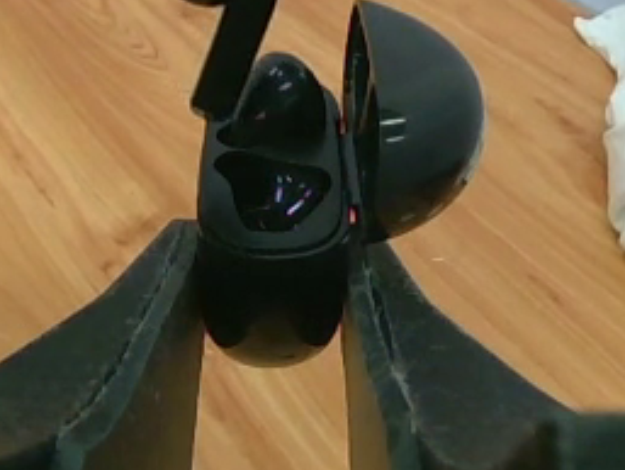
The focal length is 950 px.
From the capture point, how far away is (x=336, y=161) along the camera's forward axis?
0.127m

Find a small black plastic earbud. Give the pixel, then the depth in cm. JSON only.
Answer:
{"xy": [239, 54], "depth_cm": 12.0}

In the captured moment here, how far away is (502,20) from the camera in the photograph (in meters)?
0.726

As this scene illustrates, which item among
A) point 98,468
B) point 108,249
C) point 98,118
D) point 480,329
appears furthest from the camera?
point 98,118

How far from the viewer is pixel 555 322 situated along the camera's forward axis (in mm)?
481

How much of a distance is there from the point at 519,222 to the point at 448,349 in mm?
455

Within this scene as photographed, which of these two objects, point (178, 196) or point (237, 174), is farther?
point (178, 196)

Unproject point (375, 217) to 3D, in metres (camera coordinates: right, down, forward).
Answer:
(0.008, -0.002, 0.119)

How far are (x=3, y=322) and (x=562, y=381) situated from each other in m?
0.267

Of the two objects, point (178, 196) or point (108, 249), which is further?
point (178, 196)

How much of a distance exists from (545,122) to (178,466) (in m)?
0.540

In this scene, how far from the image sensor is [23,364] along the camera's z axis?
92 millimetres

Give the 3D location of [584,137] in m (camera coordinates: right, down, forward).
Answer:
(0.176, -0.063, 0.608)

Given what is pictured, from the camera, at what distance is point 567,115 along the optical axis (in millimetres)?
628

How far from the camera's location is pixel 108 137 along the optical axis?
582 mm

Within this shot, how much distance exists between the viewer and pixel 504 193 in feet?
1.839

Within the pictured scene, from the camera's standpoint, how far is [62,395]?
8.4 cm
